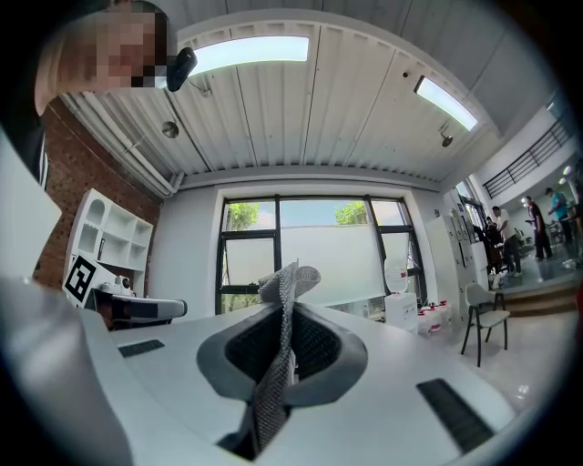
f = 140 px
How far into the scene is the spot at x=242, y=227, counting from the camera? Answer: 2.20 meters
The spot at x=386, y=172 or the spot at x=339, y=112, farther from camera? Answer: the spot at x=386, y=172
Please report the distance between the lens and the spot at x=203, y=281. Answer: 1.59 meters
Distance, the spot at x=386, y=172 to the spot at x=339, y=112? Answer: 1.54 meters
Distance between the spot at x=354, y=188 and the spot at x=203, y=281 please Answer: 2.75 meters
